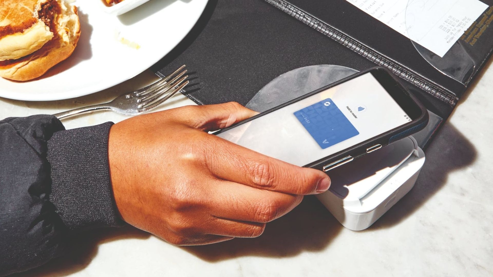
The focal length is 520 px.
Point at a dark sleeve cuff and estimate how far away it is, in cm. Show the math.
Position in the image: (82, 177)
Edges: (75, 129), (89, 227)
Span in the image = sqrt((89 - 75)^2 + (227 - 129)^2) = 99 px
Physical span: about 6.5 cm
Distance = focal length * physical span / span in the image = 520 * 6.5 / 99 = 34.1 cm
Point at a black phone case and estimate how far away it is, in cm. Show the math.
Position in the image: (365, 144)
Edges: (214, 133), (427, 119)
Span in the image = sqrt((427 - 214)^2 + (133 - 119)^2) = 213 px
Physical span: about 13.2 cm
Distance = focal length * physical span / span in the image = 520 * 13.2 / 213 = 32.2 cm
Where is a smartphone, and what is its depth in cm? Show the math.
Position in the image: (334, 122)
Edges: (218, 135), (422, 104)
Span in the image = sqrt((422 - 218)^2 + (135 - 104)^2) = 206 px
Physical span: about 13.3 cm
Distance = focal length * physical span / span in the image = 520 * 13.3 / 206 = 33.6 cm
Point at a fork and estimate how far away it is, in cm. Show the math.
Position in the image: (139, 97)
Edges: (59, 119), (189, 81)
Span in the image = sqrt((189 - 59)^2 + (119 - 81)^2) = 135 px
Physical span: about 10.5 cm
Distance = focal length * physical span / span in the image = 520 * 10.5 / 135 = 40.4 cm
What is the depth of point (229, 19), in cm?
44.9
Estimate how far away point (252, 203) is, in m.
0.31
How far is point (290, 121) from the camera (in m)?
0.34
